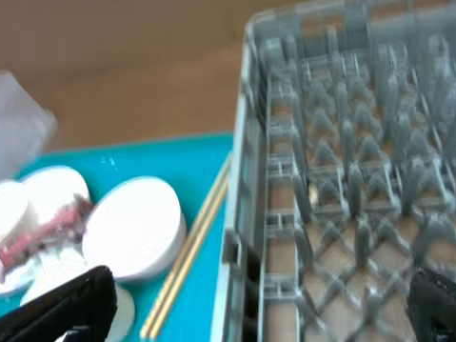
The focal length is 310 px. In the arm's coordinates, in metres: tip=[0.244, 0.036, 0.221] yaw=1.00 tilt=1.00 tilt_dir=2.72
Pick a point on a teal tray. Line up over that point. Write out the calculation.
Teal tray: pixel (184, 160)
Going straight down, the gripper lands at: (315, 337)
Offset right in the image ≈ -0.172 m
Offset up in the image ≈ 0.229 m
Image right, in the arm's axes = (cos(yaw), sin(yaw)) = (cos(1.00), sin(1.00)) = (0.540, 0.841)
Image up, in the arm's axes = (-sin(yaw), cos(yaw)) = (-0.841, 0.540)
Move = offset right * image right + offset up * image up = -0.172 * (0.540, 0.841) + 0.229 * (-0.841, 0.540) = (-0.285, -0.021) m
Goal = tip + move = (0.244, 0.036) + (-0.285, -0.021) = (-0.041, 0.015) m
Distance to move = sqrt((-0.285)^2 + (-0.021)^2) = 0.286 m
Lined up before the move (within 0.02 m)? 0.286 >= 0.02, so no
